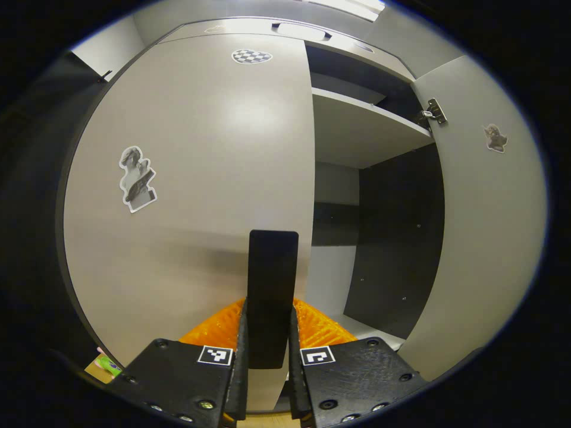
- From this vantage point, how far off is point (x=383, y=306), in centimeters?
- The estimated depth of point (x=383, y=306) from the camera is 33.1 cm.
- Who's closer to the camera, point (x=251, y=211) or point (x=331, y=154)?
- From the camera's viewpoint, the closer of point (x=251, y=211) and point (x=331, y=154) is point (x=251, y=211).
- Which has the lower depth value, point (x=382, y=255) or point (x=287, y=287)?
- Depth-wise, of point (x=382, y=255) and point (x=287, y=287), the nearer is point (x=287, y=287).
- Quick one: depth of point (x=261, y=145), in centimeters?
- The distance from the camera to point (x=261, y=145) is 14.2 cm.
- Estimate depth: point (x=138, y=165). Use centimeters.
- The estimated depth of point (x=138, y=165) from the camera is 11.6 cm.
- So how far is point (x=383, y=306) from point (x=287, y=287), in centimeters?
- As the crow flies, point (x=383, y=306) to point (x=287, y=287) is 35.8 cm.
